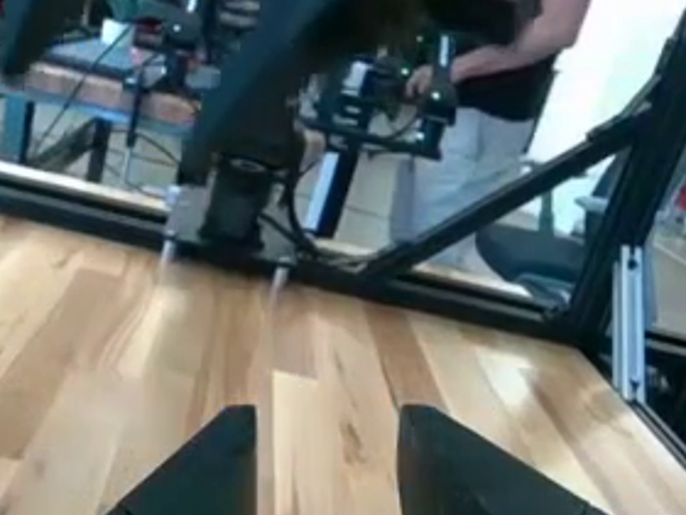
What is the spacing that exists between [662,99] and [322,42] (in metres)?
0.619

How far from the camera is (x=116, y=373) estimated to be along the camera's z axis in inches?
19.63

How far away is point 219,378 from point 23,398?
0.453 ft

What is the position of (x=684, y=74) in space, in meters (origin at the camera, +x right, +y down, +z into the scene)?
(0.302, -0.162, 0.750)

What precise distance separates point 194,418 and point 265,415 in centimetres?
5.0

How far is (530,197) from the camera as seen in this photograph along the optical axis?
0.776 metres

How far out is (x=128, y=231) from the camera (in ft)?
2.463

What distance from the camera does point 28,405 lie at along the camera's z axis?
43.4 cm

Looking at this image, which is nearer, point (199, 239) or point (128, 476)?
point (128, 476)

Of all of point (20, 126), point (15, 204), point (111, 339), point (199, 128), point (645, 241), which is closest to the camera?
point (199, 128)

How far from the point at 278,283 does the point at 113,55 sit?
1.455 m

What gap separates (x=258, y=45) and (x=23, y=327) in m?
0.391

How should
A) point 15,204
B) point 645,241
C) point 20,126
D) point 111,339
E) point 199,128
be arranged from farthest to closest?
point 20,126
point 645,241
point 15,204
point 111,339
point 199,128

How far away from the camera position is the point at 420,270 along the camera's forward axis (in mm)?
848

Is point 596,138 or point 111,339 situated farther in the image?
point 596,138

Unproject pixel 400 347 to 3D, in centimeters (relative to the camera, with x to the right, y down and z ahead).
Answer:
(4.8, 7.7, 68.8)

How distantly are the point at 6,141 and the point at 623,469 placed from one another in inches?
64.81

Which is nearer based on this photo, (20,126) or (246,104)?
(246,104)

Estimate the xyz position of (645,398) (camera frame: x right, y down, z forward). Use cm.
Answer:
(26.8, 12.7, 72.9)

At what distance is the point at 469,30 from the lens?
0.765 ft

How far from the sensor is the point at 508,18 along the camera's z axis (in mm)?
226

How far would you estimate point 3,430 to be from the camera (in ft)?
1.324

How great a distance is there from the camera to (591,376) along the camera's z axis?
75.4 cm
